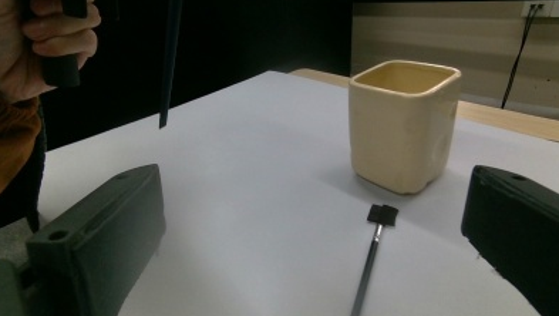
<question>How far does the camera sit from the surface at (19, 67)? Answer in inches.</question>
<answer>9.2 in.</answer>
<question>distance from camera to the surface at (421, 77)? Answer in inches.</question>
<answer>12.2 in.</answer>
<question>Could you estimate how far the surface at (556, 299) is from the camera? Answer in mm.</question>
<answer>63 mm.</answer>
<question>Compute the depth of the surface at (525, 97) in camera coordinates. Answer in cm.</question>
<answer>125.3 cm.</answer>
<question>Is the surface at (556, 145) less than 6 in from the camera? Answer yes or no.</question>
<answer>No.</answer>
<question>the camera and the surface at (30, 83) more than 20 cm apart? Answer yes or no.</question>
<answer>Yes.</answer>
